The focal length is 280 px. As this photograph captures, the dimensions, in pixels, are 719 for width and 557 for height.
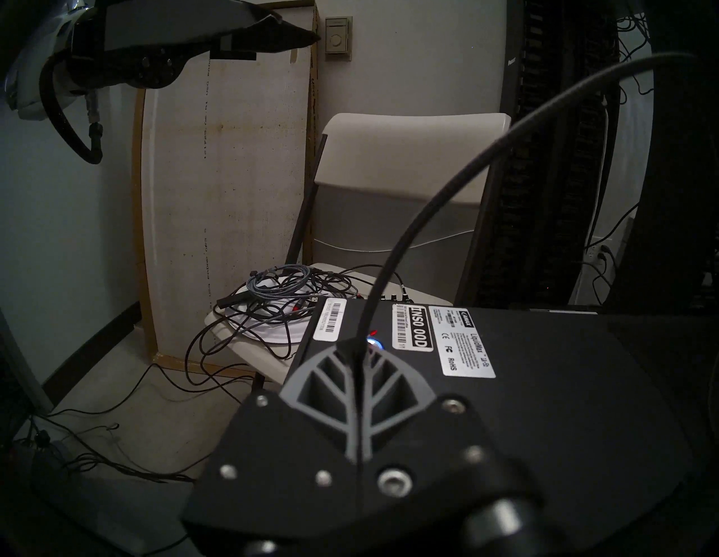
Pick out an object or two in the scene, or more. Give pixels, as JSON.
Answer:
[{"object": "cable", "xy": [427, 217]}]

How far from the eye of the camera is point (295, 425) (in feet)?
0.223

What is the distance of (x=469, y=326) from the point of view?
187 mm

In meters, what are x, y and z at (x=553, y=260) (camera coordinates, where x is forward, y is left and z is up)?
(0.866, -0.676, 0.037)

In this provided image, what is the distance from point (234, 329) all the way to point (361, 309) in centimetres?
39.5

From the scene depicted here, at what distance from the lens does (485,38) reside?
72.8 cm

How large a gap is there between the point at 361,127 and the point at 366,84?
24.8 cm

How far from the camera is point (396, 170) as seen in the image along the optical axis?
0.685 metres

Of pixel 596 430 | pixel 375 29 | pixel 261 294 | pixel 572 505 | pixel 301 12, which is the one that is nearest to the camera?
pixel 572 505

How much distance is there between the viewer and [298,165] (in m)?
0.815

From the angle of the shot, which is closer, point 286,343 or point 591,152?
point 286,343

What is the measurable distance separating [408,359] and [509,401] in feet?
0.190

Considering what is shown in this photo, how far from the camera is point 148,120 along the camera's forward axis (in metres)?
0.805

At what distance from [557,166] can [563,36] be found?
381 millimetres

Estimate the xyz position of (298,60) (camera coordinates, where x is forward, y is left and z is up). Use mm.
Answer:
(738, 170, 626)

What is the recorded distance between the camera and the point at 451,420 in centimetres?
6.7

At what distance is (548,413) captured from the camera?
0.400ft

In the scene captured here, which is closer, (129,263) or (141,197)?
(141,197)
